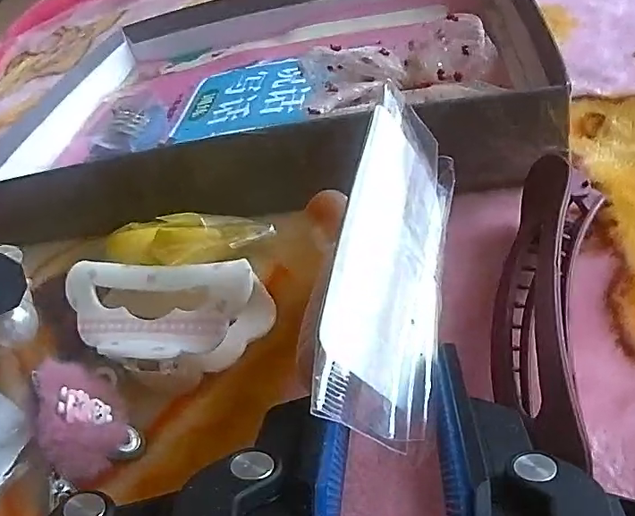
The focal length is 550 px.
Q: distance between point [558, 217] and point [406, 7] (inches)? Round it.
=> Approx. 11 inches
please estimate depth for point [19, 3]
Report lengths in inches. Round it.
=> Approx. 52 inches
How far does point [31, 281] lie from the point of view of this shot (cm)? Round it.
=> Approx. 24 centimeters
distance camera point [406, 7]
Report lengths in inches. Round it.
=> Approx. 14 inches
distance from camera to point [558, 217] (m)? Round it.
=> Approx. 0.14 meters
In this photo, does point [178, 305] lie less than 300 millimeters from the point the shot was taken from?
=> Yes
